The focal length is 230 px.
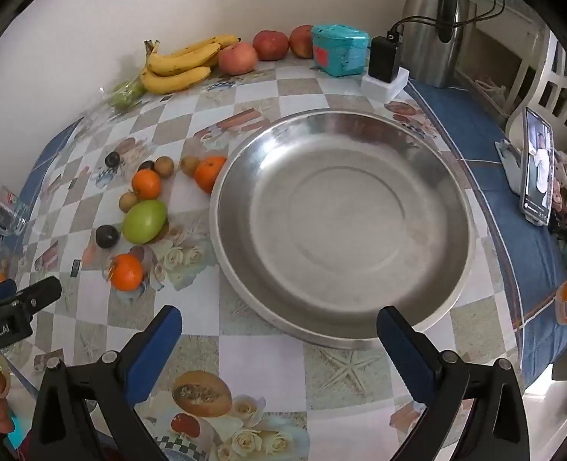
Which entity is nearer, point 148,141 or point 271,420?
point 271,420

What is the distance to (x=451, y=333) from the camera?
14.7 cm

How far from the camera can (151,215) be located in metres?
0.20

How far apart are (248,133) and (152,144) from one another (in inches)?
6.06

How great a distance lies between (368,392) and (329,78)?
1.398ft

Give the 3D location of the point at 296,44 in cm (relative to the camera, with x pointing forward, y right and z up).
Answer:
(34.9, 2.9, 37.1)

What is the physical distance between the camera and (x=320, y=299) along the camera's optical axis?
0.17 m

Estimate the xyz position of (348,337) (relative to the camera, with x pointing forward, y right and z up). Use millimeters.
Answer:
(134, 42, -68)

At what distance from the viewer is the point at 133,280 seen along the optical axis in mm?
177

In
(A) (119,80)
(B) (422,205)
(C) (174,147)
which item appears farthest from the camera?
(A) (119,80)

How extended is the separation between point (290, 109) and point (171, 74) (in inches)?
10.85

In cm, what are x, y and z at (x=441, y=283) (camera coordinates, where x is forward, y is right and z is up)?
(15.3, 13.0, -4.2)

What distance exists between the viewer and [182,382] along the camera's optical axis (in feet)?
0.48

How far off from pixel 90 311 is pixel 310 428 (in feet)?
0.84

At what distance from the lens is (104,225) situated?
213 mm

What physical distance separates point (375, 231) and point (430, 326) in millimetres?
99

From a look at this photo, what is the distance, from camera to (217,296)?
18.5cm

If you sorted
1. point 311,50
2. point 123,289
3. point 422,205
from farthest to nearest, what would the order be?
point 311,50 > point 422,205 > point 123,289

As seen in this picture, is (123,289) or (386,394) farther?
(123,289)

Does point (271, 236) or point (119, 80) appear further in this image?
point (119, 80)

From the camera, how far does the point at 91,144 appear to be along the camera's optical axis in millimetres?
333

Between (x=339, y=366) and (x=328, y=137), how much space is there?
22.7 centimetres

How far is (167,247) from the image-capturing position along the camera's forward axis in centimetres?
21.0
